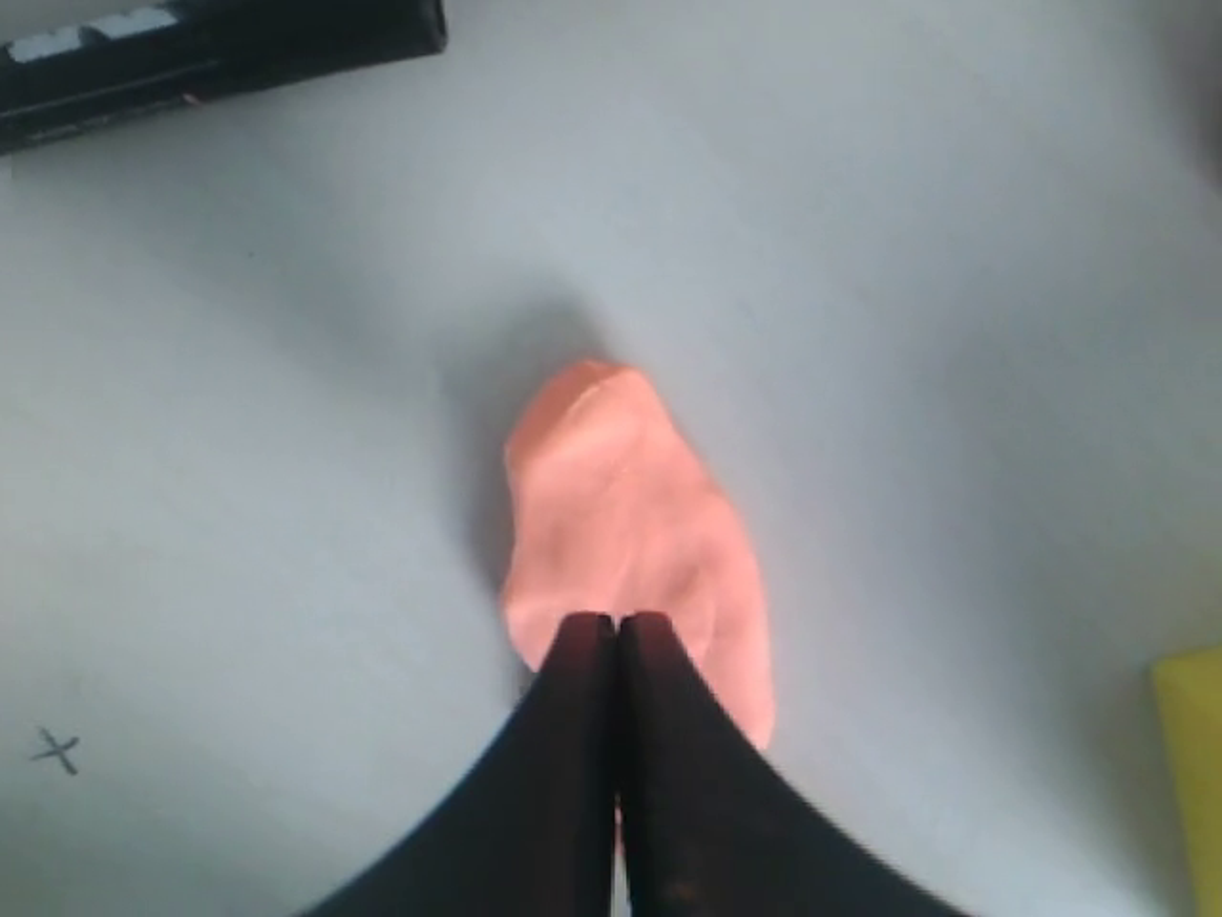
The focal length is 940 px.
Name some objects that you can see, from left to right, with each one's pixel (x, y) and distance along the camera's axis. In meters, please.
1. black marker: [63, 83]; 0.135 m
2. pink cloth: [615, 514]; 0.142 m
3. yellow block: [1188, 688]; 0.143 m

